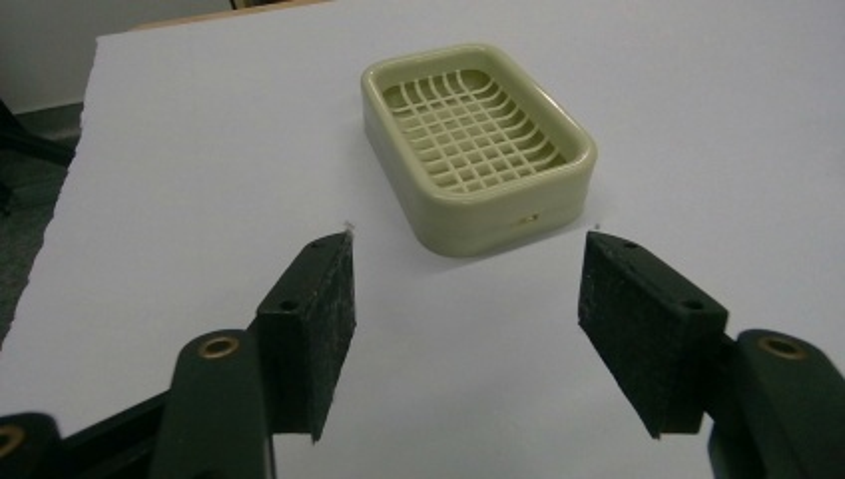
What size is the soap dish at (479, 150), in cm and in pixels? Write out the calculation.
Real size: about 9.0 cm
Edge pixels: (390, 181), (557, 104)
Size in pixels = sqrt((557 - 390)^2 + (181 - 104)^2) = 184 px
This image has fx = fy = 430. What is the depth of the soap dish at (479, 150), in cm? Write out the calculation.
Depth = focal length * real size / size in pixels = 430 * 9.0 / 184 = 21.0 cm
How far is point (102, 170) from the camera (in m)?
0.24
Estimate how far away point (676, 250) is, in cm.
19.4
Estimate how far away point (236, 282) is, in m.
0.19
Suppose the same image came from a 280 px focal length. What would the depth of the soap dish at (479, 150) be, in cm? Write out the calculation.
Depth = focal length * real size / size in pixels = 280 * 9.0 / 184 = 13.7 cm
